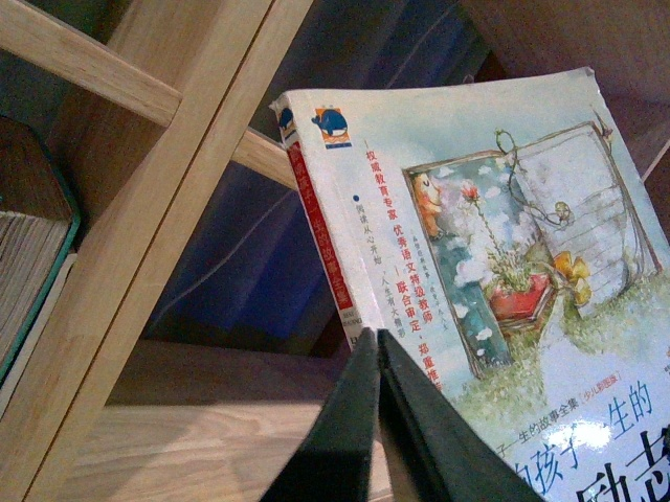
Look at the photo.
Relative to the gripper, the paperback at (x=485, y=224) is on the right.
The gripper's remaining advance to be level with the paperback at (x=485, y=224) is 5.1 cm.
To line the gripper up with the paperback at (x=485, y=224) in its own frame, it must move 0.8 cm up.
